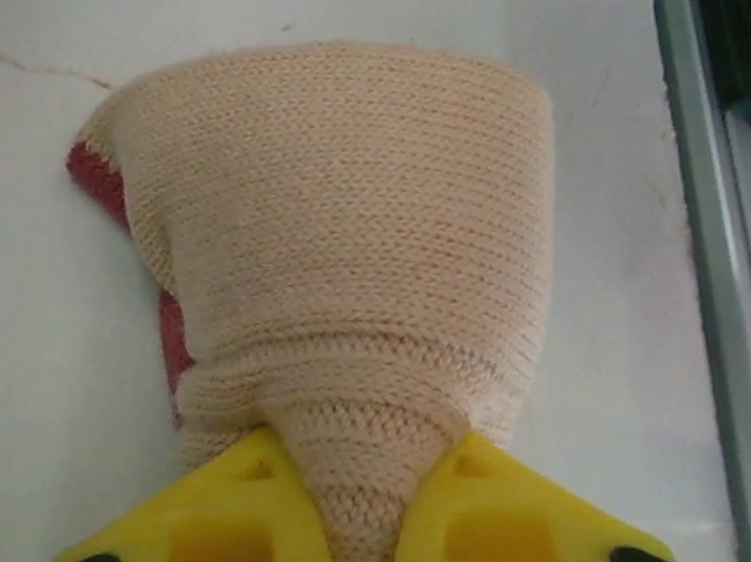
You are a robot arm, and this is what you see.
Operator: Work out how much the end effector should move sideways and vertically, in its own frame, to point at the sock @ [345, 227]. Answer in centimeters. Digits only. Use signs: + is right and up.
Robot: [-0.3, 3.4]
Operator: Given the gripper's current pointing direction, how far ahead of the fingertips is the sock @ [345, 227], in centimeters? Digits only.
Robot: 0.8
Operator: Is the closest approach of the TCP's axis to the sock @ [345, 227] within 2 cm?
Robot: No
